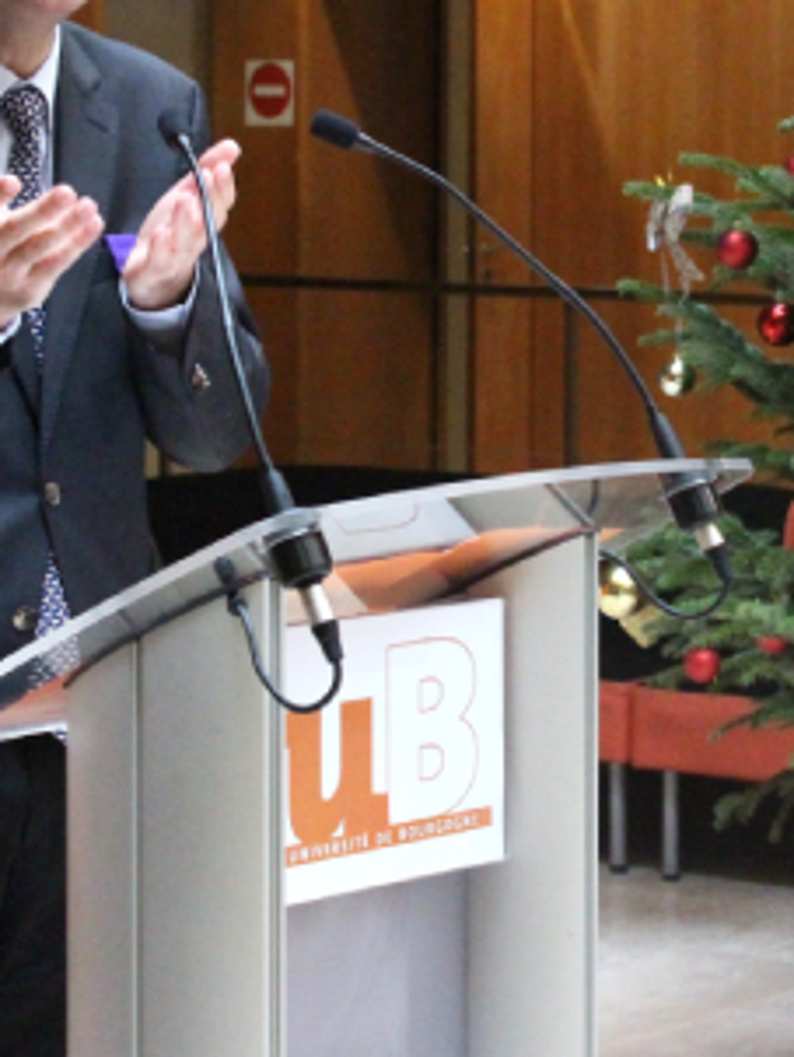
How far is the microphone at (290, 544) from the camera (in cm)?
279.3
